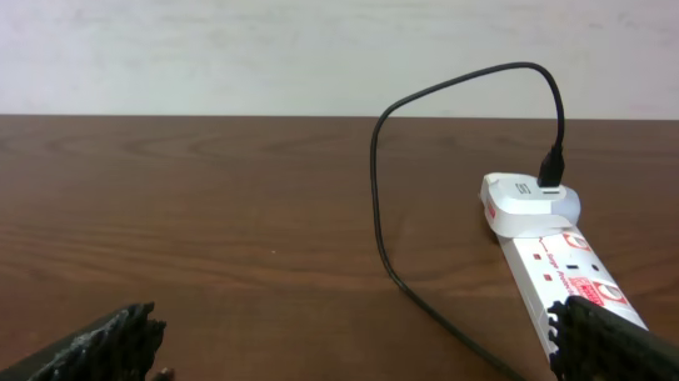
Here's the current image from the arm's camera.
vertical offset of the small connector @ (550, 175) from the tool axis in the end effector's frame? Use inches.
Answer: 2.1in down.
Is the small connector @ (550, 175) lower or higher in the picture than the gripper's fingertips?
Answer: Higher.
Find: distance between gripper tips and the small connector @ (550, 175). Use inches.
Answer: 11.6in.
